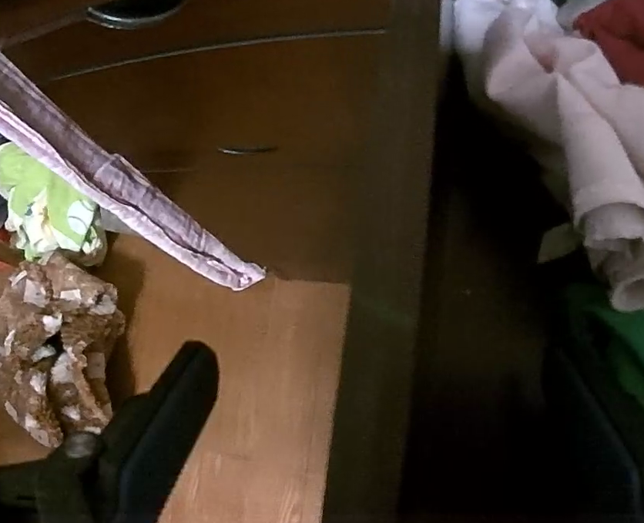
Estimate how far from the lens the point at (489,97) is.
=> 12.6 centimetres
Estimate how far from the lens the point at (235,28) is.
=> 24.5 centimetres
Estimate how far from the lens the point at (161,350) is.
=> 87.1 centimetres
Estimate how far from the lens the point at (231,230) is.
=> 60.8 centimetres
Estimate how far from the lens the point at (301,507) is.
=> 70.7 centimetres
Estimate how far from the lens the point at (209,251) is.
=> 69.6 centimetres
